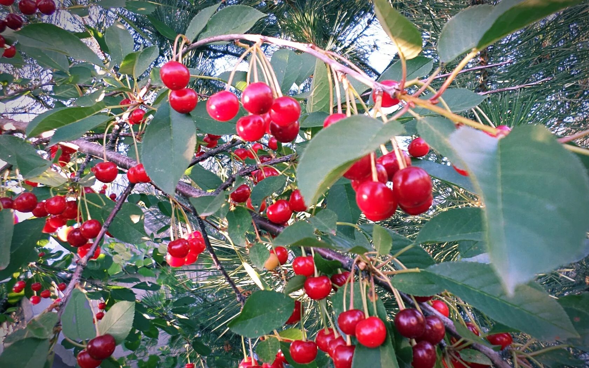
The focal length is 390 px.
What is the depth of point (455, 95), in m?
0.292
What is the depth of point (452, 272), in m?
0.229
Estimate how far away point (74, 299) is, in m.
0.277
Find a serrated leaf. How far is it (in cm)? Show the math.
Position in the image: (262, 314)
Opposite edges: (231, 330), (291, 298)
Size in pixels = sqrt((291 - 231)**2 + (330 - 298)**2) = 68 px
Physical size ~ 4.8 cm
Distance from the camera = focal length * physical size / size in pixels = 390 * 4.8 / 68 = 27.5 cm
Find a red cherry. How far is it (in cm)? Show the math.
Position in the image: (376, 200)
Opposite edges: (359, 186), (392, 214)
Size in pixels = sqrt((392 - 359)**2 + (214 - 186)**2) = 43 px
Physical size ~ 2.0 cm
Distance from the camera = focal length * physical size / size in pixels = 390 * 2.0 / 43 = 18.1 cm
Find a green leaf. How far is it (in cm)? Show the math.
Position in the image: (501, 305)
Opposite edges: (395, 277), (577, 333)
Size in pixels = sqrt((577 - 395)**2 + (333 - 277)**2) = 190 px
Physical size ~ 10.4 cm
Distance from the camera = focal length * physical size / size in pixels = 390 * 10.4 / 190 = 21.3 cm
